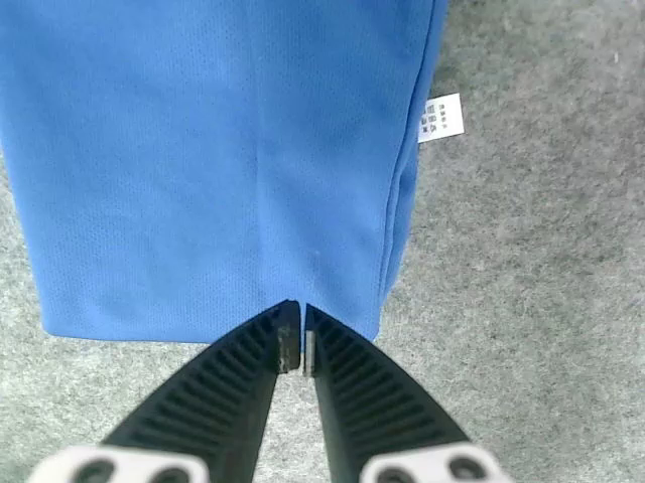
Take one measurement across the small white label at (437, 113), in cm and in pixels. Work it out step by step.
Actual size ≈ 1.4 cm
Opposite edges: (434, 97), (443, 137)
Apparent size = √((443 − 434)² + (137 − 97)²) = 41 px
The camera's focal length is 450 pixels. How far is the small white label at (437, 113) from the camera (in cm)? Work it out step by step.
Depth = focal length × actual size ÷ apparent size = 450 × 1.4 ÷ 41 = 15.4 cm
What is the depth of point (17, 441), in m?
0.249
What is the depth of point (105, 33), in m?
0.147
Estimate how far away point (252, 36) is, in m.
0.145
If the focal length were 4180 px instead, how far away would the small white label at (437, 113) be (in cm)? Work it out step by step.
Depth = focal length × actual size ÷ apparent size = 4180 × 1.4 ÷ 41 = 142.7 cm
